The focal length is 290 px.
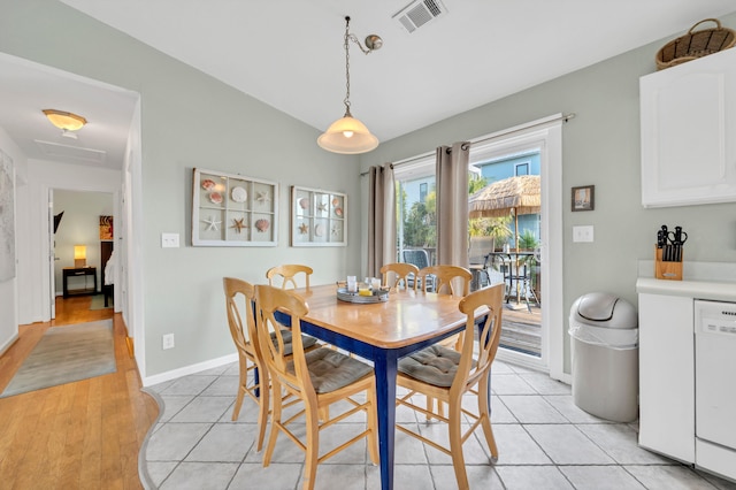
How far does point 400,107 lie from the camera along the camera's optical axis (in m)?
3.00

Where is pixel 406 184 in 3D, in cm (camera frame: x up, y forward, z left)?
(77, 373, -49)

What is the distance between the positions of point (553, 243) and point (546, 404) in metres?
1.21

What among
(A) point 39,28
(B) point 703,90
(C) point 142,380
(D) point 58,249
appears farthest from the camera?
(D) point 58,249

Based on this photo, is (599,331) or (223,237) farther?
(223,237)

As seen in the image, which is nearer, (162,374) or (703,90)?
(703,90)

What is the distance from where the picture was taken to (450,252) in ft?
9.64

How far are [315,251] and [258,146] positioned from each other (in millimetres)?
1325

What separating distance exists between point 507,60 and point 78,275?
857 cm

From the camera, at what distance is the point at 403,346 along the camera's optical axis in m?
1.18

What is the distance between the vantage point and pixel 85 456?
63.9 inches

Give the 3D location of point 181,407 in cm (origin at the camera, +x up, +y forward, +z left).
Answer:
(-115, 207, 132)

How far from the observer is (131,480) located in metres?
1.45

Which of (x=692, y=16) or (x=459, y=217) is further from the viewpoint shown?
(x=459, y=217)

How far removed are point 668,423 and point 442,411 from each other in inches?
44.6

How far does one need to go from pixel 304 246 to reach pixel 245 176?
997 mm

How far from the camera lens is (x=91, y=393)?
7.55ft

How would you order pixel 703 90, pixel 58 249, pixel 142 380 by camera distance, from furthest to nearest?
1. pixel 58 249
2. pixel 142 380
3. pixel 703 90

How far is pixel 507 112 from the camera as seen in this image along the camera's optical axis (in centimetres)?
262

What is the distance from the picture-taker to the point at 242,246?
294 centimetres

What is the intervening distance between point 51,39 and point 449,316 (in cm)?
319

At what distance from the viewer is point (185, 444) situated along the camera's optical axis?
167 centimetres

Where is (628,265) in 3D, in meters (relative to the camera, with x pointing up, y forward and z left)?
(-0.14, 2.03, -1.80)
